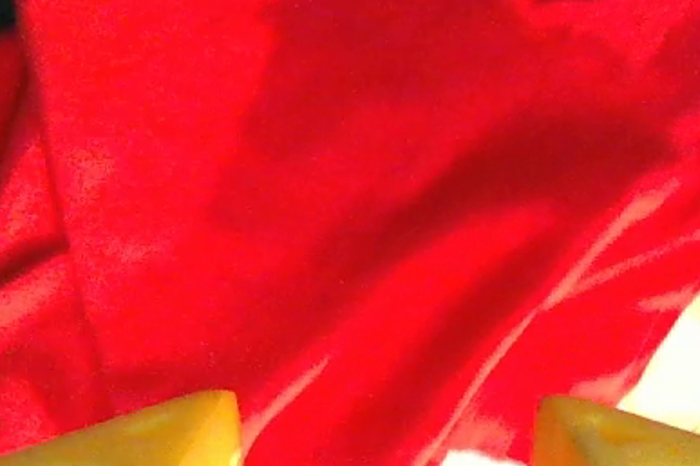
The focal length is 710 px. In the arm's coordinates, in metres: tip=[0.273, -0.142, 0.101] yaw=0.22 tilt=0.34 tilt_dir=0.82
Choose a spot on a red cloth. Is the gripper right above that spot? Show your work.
Red cloth: at (420, 44)
Going straight down, the gripper lands at: (286, 217)
Gap right in the picture ~ 0.034 m
Gap up in the picture ~ 0.042 m
Picture right, in the arm's axes = (cos(yaw), sin(yaw)) = (cos(0.22), sin(0.22)) = (0.976, 0.218)
Picture up, in the arm's axes = (-sin(yaw), cos(yaw)) = (-0.218, 0.976)
Move = gap right * picture right + gap up * picture up = 0.034 * (0.976, 0.218) + 0.042 * (-0.218, 0.976) = (0.024, 0.048) m
Target = tip + move = (0.273, -0.142) + (0.024, 0.048) = (0.297, -0.094) m
Length of the move = sqrt(0.024**2 + 0.048**2) = 0.054 m
Lined up (within 0.02 m)? 0.054 >= 0.02, so no
